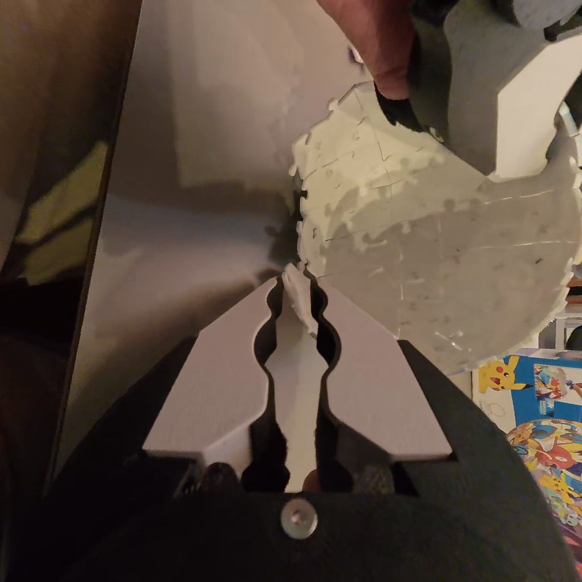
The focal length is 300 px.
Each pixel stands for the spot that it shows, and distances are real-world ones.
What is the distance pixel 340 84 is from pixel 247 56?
0.072 metres

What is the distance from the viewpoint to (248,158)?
16.4 cm

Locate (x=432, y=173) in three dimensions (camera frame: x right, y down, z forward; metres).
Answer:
(0.072, -0.058, 0.156)

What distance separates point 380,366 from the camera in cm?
8.3

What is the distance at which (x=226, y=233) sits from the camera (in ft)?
0.502

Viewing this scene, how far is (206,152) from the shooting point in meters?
0.149

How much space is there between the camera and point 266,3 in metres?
0.176

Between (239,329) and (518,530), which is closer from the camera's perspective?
(518,530)

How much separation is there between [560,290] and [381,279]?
7.7cm

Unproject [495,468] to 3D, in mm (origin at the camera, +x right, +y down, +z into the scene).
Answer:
(41, 36, 58)

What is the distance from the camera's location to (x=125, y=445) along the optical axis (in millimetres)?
63

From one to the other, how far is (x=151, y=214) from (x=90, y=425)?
0.285 feet

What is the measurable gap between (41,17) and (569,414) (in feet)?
1.343

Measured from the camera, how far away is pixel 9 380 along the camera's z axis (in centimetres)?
10.7

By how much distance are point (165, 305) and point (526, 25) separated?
0.136 m

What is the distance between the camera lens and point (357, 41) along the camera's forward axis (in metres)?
0.093

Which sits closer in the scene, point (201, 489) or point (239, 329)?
point (201, 489)

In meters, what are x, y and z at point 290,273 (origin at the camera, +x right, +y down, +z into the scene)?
(0.000, -0.008, 0.156)

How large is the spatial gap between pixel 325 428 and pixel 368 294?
10.8 centimetres

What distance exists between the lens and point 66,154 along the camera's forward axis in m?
0.122
